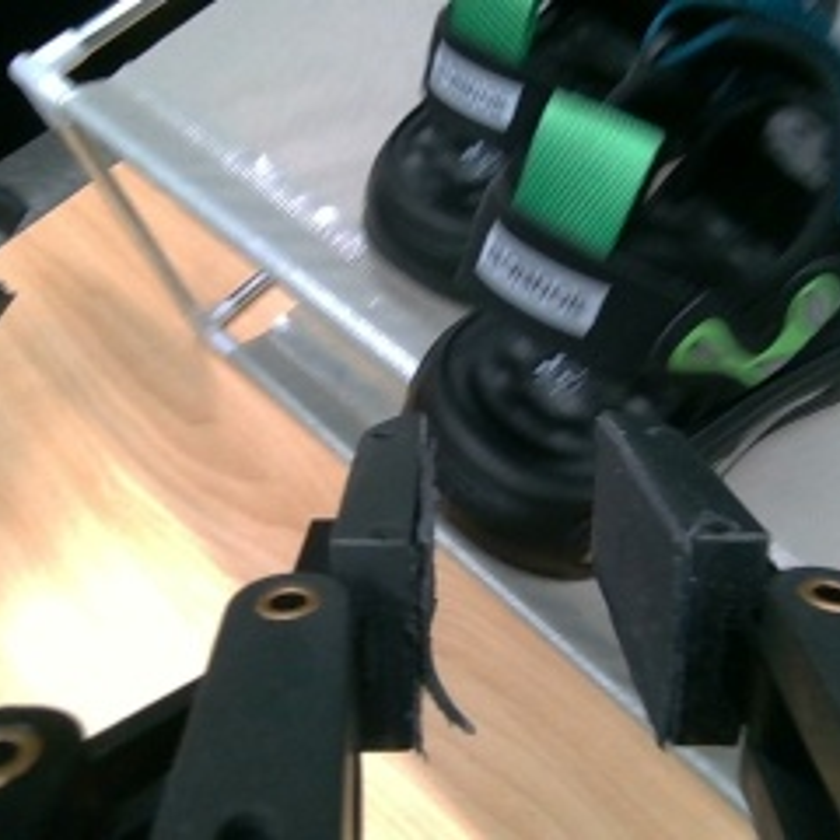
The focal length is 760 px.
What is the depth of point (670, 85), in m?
0.174
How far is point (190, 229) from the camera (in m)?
0.505
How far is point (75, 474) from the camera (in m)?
0.432
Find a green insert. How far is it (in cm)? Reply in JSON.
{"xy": [593, 148], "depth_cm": 15.3}
